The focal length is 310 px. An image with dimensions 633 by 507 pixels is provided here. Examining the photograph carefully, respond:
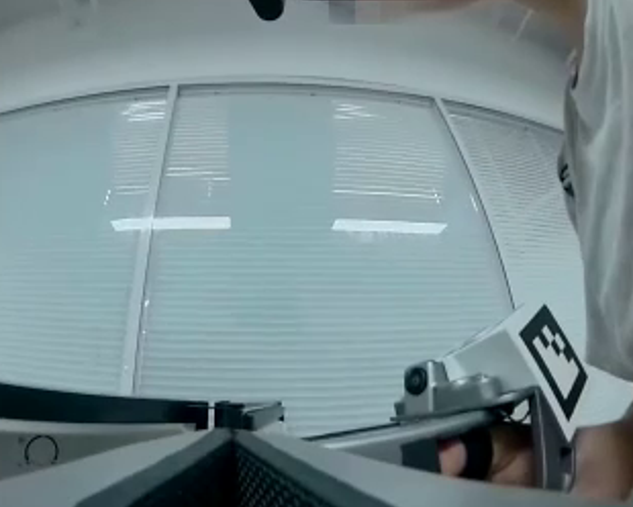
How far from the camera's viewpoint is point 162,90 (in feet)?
3.525

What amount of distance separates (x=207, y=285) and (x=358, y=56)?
1240 millimetres

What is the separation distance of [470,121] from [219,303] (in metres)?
1.268

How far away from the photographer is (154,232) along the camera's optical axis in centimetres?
79.5

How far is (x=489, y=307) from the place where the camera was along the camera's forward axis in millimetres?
911

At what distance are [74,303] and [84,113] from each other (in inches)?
32.92

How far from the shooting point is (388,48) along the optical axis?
4.675ft

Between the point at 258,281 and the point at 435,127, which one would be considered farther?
the point at 435,127

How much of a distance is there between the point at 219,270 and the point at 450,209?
772mm

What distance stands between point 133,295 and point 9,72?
1.603 metres

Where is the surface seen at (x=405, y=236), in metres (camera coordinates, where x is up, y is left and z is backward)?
(0.054, -0.268, -0.957)

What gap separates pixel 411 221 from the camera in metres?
0.988

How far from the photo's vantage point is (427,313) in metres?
0.856

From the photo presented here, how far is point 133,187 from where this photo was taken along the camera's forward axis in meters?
0.852

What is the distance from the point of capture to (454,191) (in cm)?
108.9

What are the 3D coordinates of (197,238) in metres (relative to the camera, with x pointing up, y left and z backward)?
(0.048, 0.328, -0.814)

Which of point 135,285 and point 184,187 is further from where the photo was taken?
point 184,187

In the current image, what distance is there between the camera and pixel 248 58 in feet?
3.972

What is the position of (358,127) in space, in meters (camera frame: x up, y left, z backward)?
(0.458, -0.163, -1.135)

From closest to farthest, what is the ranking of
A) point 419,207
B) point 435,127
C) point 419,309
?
1. point 419,309
2. point 419,207
3. point 435,127

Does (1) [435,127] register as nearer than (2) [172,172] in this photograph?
No

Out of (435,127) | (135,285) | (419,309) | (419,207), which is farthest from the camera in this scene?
(435,127)

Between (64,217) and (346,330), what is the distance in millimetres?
914
